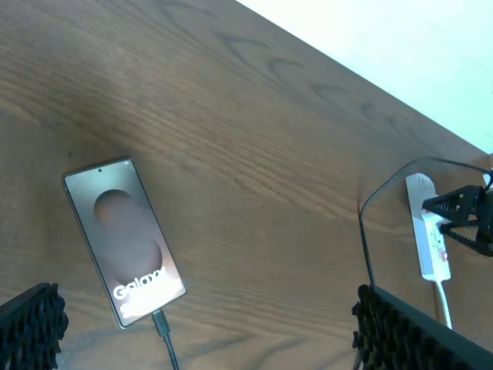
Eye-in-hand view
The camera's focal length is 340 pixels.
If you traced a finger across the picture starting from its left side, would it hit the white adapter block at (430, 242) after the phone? yes
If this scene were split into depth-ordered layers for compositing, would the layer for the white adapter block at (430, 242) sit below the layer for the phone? yes
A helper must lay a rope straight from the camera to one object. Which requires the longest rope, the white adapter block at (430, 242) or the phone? the white adapter block
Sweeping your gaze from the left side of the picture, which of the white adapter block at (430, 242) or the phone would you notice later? the white adapter block
